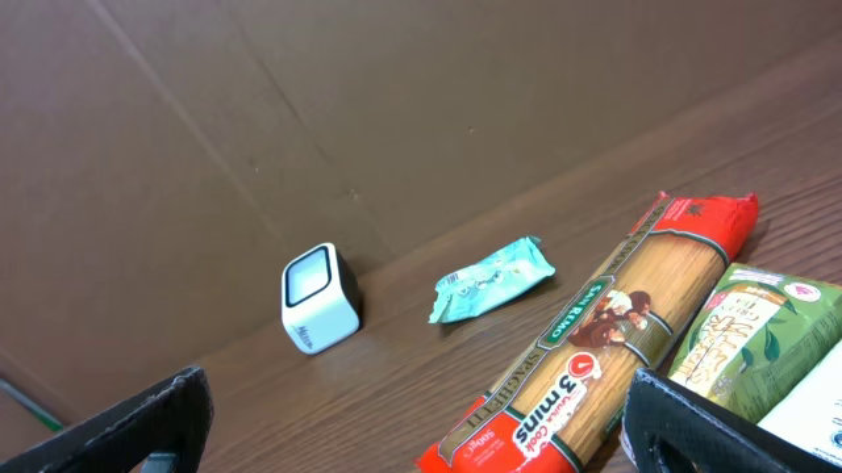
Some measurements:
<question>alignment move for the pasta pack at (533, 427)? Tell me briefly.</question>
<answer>Approximately 6.9 cm right and 14.0 cm down.</answer>
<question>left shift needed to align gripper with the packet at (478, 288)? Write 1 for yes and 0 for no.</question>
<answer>0</answer>
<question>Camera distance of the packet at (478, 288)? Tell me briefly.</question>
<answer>43.6 cm, roughly.</answer>
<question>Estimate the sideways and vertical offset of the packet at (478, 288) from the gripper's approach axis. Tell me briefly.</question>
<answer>Move the gripper 6.0 cm right and 16.0 cm down.</answer>
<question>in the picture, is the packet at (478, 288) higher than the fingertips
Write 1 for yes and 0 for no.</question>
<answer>1.</answer>
